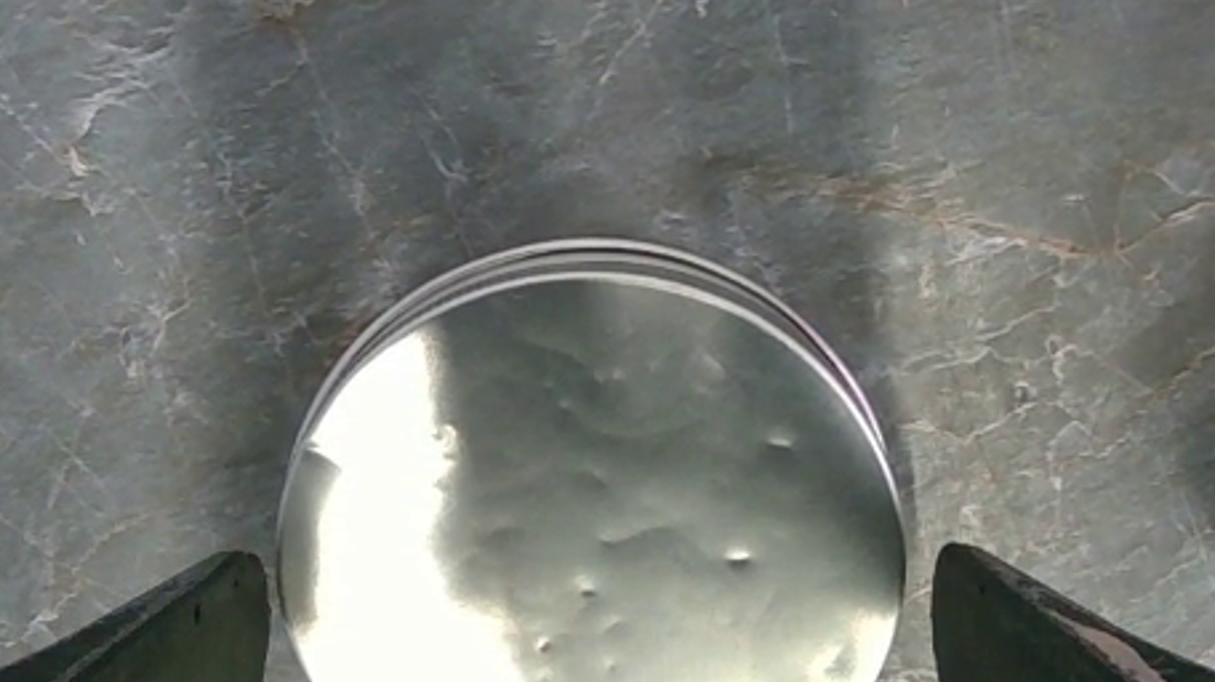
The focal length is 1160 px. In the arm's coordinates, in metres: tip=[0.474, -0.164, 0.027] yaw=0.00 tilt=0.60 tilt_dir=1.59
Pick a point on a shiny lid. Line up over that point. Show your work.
Shiny lid: at (592, 507)
Spot straight below the gripper: (595, 568)
Offset right in the image ≈ 0.000 m
Offset up in the image ≈ 0.008 m
Image right, in the arm's axes = (cos(yaw), sin(yaw)) = (cos(0.00), sin(0.00)) = (1.000, 0.000)
Image up, in the arm's axes = (-sin(yaw), cos(yaw)) = (0.000, 1.000)
Move = offset right * image right + offset up * image up = 0.000 * (1.000, 0.000) + 0.008 * (0.000, 1.000) = (0.000, 0.008) m
Target = tip + move = (0.474, -0.164) + (0.000, 0.008) = (0.474, -0.156) m
Length of the move = sqrt(0.000^2 + 0.008^2) = 0.008 m
Already lined up (within 0.02 m)? 0.008 < 0.02, so yes
